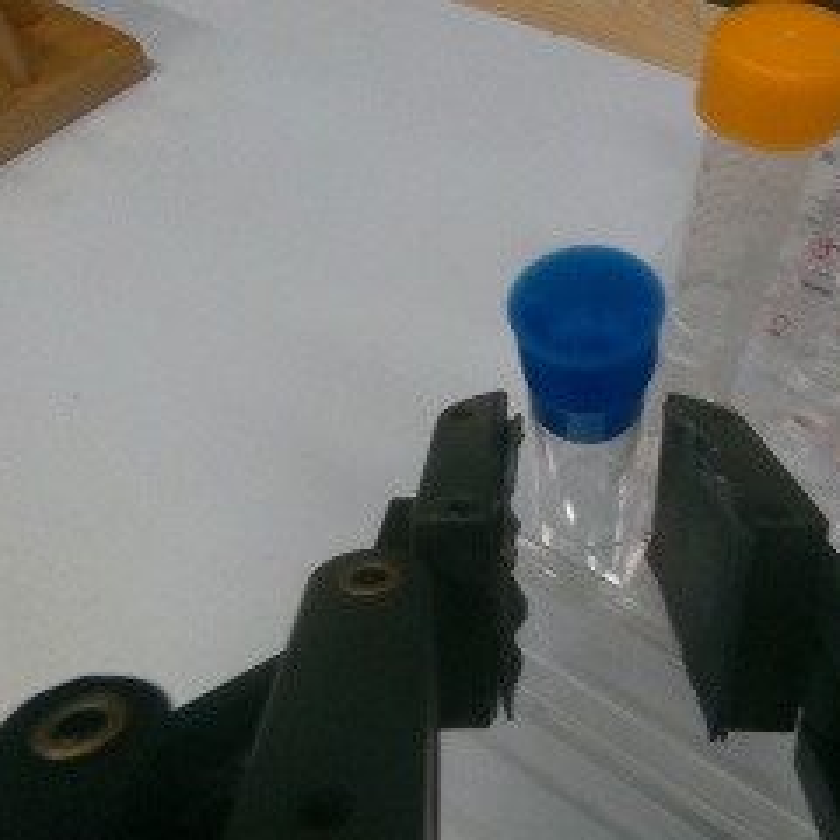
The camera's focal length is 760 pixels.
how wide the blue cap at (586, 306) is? Looks like 0.012 m.
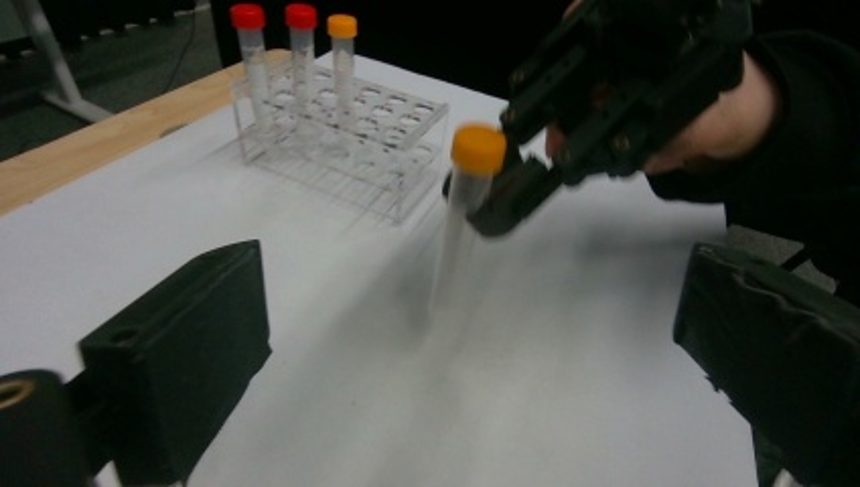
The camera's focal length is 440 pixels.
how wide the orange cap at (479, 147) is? Looks like 0.021 m.
